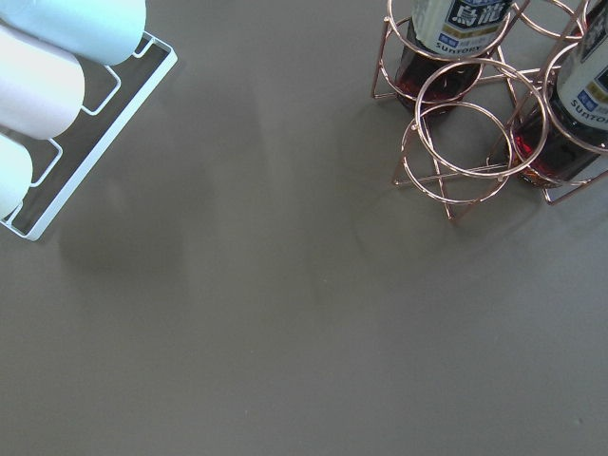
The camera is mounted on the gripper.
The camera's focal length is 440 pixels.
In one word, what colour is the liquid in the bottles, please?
Red
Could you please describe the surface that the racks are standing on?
They are standing on a plain, smooth grey surface.
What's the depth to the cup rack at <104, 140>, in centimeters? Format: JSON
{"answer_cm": 42.4}
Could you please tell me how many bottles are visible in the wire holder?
Two bottles are visible in the wire holder.
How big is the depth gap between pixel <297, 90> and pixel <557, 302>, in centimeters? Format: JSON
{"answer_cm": 5.8}
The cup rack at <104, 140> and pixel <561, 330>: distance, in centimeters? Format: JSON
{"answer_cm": 44.5}
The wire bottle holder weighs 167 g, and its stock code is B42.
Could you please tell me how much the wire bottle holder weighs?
167 g
